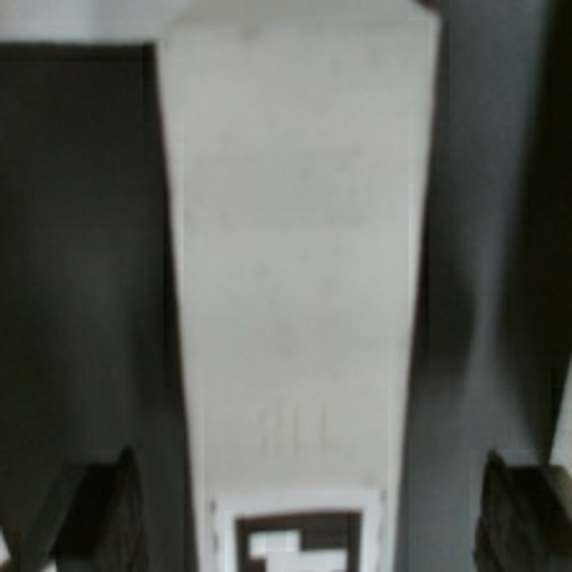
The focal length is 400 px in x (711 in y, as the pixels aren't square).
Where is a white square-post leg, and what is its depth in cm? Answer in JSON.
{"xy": [294, 282], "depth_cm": 5.2}
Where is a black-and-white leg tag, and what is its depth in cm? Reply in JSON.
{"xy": [287, 542], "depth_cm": 6.3}
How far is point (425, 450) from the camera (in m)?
0.099
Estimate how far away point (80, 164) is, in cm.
7.9
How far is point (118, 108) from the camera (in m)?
0.076
